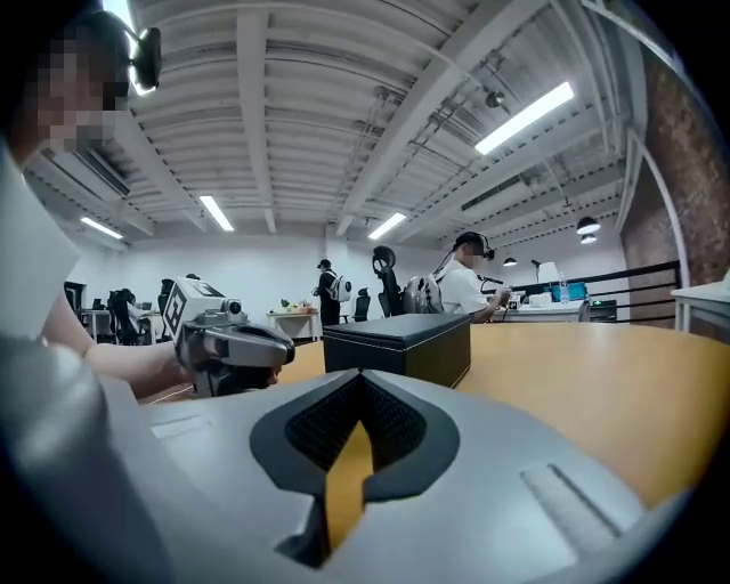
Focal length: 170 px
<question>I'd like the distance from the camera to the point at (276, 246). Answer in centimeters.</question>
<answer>350.2 cm</answer>
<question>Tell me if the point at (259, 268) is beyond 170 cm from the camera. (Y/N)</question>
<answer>Y</answer>
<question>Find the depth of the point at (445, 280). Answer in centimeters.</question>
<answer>102.0 cm</answer>
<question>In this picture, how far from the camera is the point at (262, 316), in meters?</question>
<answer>3.267 m</answer>
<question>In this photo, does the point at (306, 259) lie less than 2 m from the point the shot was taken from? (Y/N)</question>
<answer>N</answer>
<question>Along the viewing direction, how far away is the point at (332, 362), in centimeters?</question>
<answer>25.2 cm</answer>
